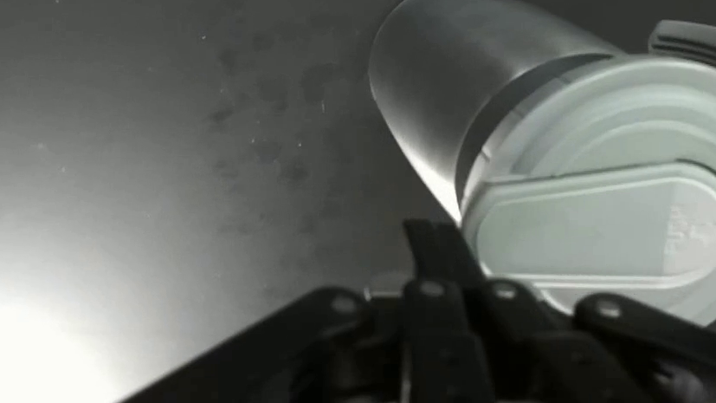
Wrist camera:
Prompt: How much more remote from the camera is the surface at (38, 192) than the surface at (605, 67) (inches)? Format: JSON
Response: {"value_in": 9.5}

Prompt: How much more remote from the camera is the surface at (167, 277) than the small oblong lid @ (592, 230) (inches)? Format: JSON
Response: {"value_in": 10.5}

Prompt: How much more remote from the camera is the surface at (35, 12) than the surface at (714, 110) (inches)? Format: JSON
Response: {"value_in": 7.8}

